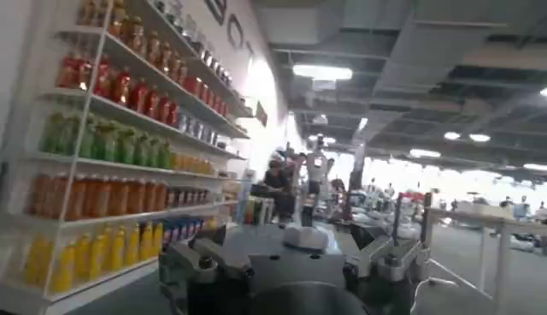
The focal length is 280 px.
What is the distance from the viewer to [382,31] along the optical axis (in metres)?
5.390

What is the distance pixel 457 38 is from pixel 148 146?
14.867ft

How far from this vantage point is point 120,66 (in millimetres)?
1642

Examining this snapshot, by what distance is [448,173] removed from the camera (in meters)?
7.925

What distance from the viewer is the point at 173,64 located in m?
2.021

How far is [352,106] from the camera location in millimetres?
8081

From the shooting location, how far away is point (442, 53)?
180.53 inches

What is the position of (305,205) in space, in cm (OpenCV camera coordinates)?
(41.0, 60.9, 404.2)

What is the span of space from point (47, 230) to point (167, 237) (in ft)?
3.690

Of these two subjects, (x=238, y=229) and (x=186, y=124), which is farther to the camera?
(x=238, y=229)

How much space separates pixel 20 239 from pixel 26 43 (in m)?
0.921

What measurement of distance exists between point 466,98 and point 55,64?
803.6 centimetres

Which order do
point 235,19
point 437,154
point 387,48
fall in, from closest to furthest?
point 235,19 < point 387,48 < point 437,154

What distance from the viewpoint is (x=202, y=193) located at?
10.381 feet

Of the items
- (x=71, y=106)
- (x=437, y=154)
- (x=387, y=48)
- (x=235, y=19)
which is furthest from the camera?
(x=437, y=154)

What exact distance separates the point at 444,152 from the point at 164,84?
8313mm

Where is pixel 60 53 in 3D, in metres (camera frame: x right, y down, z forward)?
(-1.090, -0.550, 1.410)

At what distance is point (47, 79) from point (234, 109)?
8.410 ft

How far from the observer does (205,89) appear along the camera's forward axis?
8.307ft

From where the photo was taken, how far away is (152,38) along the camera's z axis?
1755 millimetres

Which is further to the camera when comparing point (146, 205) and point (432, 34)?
point (432, 34)

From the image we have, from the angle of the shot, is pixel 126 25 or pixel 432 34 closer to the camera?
pixel 126 25

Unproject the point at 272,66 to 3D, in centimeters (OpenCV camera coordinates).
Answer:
(-9.9, -209.8, 615.8)
